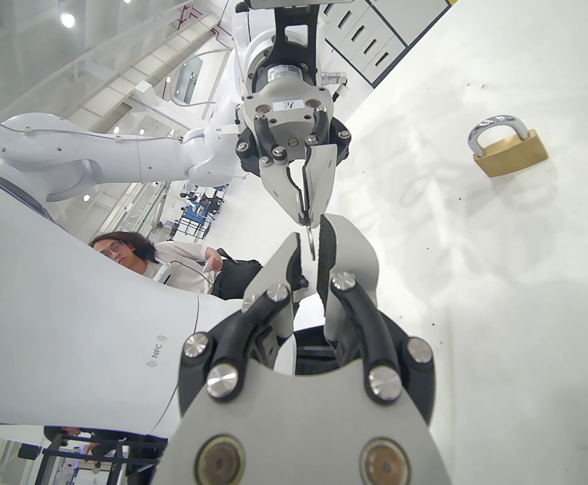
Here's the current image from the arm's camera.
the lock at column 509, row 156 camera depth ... 7 in
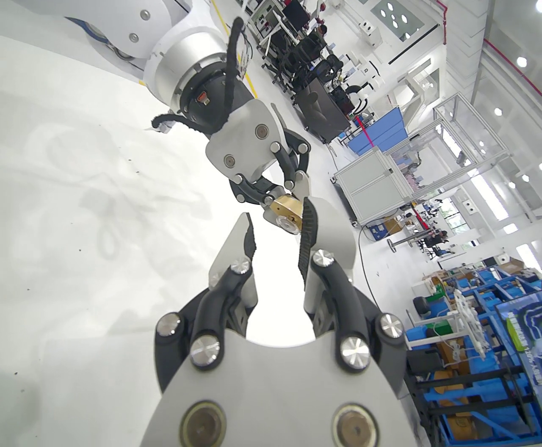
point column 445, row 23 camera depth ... 177 in
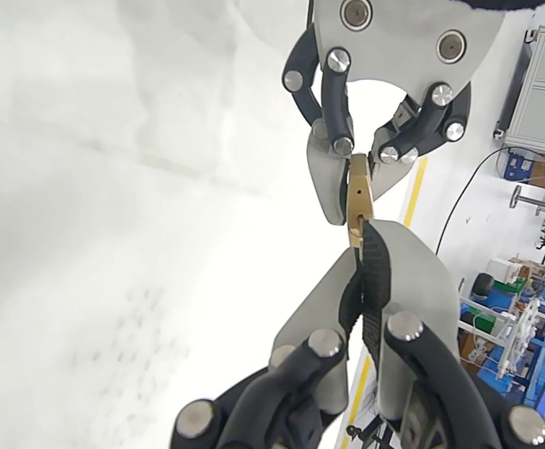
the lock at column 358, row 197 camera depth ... 6 in
